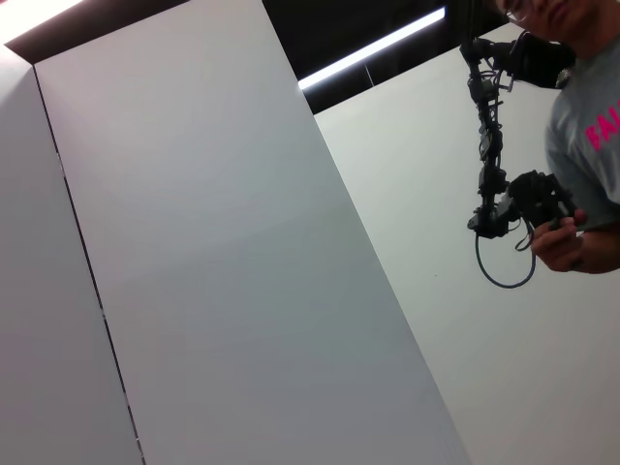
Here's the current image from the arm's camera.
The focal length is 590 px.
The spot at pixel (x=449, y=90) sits 2976 mm from the camera.
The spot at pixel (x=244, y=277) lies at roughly 838 mm from the camera.
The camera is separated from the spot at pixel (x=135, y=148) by 916 mm.
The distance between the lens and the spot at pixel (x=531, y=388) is 2393 mm.
